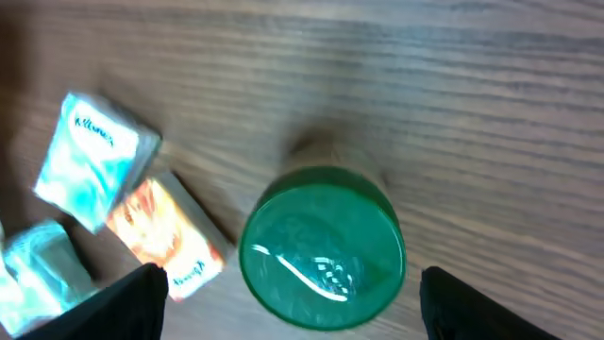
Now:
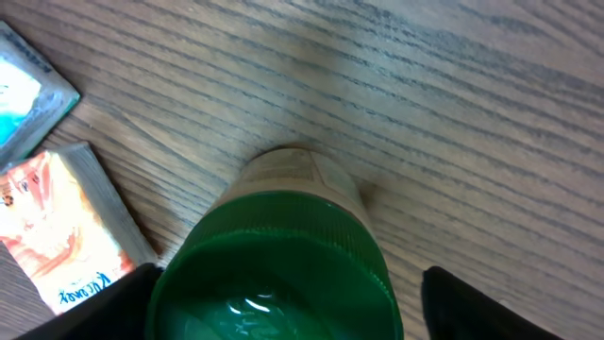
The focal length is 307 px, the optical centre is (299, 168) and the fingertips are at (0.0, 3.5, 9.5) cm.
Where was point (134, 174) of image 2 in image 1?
[207, 187]
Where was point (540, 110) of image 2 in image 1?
[511, 66]
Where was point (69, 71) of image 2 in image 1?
[151, 121]
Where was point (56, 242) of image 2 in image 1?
[165, 245]
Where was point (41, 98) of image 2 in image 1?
[139, 143]
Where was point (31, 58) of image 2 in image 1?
[127, 118]
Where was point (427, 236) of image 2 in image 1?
[443, 191]
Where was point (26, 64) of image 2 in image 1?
[126, 123]
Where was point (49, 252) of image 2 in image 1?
[161, 253]
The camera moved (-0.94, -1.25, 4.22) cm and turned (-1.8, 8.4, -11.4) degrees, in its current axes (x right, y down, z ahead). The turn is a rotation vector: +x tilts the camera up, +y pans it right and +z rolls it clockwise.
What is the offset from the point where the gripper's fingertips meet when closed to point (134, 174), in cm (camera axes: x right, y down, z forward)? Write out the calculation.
In image 1: (207, 187)
Lens distortion: small
Corrected for the turn = (207, 187) rotated by (1.8, -8.4, 11.4) degrees = (155, 154)
Disparity in x = 155 − 134 = 21 px
Pixels from centre = 155 − 299 = -144 px
Depth = (focal length × move right − pixels from centre × move ahead) / disparity = (307 × (-0.94) − (-144) × 4.22) / 21 = (-288.58 − (-607.68)) / 21 = 319.1 / 21 = 15.2 cm
Right of the camera = (x − centre x) × depth / focal length = (134 − 299) × 15.2 / 307 = -8.2 cm
Down from the camera = (y − centre y) × depth / focal length = (174 − 168) × 15.2 / 307 = 0.3 cm
Offset = (right, down, depth) − fingertips = (-8.2, 0.3, 15.2) − (0.0, 3.5, 9.5) = (-8.2, -3.2, 5.7) cm
Would closing now pinch that exact spot? no
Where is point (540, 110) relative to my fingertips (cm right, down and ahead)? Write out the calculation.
In image 1: (511, 66)
Lens distortion: small
Corrected for the turn = (511, 66) rotated by (1.8, -8.4, 11.4) degrees = (467, 101)
Disparity in x = 467 − 540 = -73 px
Pixels from centre = 467 − 299 = 168 px
Depth = (focal length × move right − pixels from centre × move ahead) / disparity = (307 × (-0.94) − 168 × 4.22) / (-73) = (-288.58 − 708.96) / (-73) = -997.54 / (-73) = 13.7 cm
Right of the camera = (x − centre x) × depth / focal length = (540 − 299) × 13.7 / 307 = 10.8 cm
Down from the camera = (y − centre y) × depth / focal length = (110 − 168) × 13.7 / 307 = -2.6 cm
Offset = (right, down, depth) − fingertips = (10.8, -2.6, 13.7) − (0.0, 3.5, 9.5) = (10.8, -6.1, 4.2) cm
Would closing now pinch that exact spot? no
